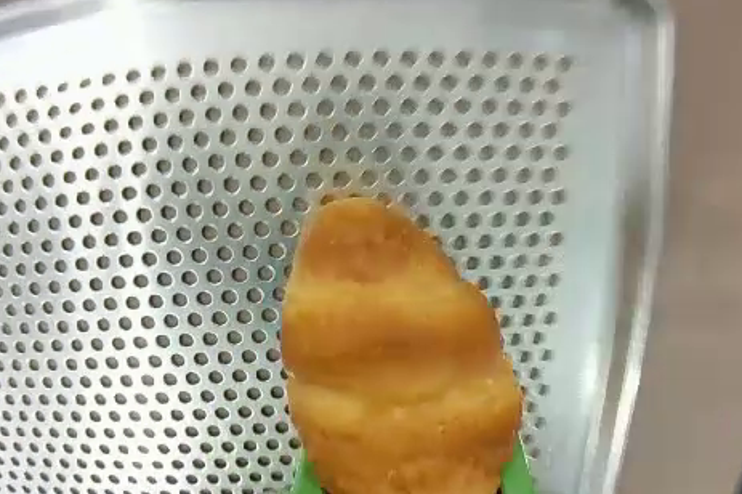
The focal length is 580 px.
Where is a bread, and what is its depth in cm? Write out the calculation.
Pixel: (404, 395)
Edges: (307, 447), (519, 398)
Apparent size = sqrt((519 - 307)^2 + (447 - 398)^2) = 218 px
True size ≈ 4.2 cm
Depth = focal length * true size / apparent size = 580 * 4.2 / 218 = 11.2 cm
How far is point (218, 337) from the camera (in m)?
0.181
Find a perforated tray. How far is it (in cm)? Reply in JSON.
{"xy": [119, 146], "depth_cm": 15.6}
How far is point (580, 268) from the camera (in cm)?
19.0
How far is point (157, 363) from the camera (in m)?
0.182
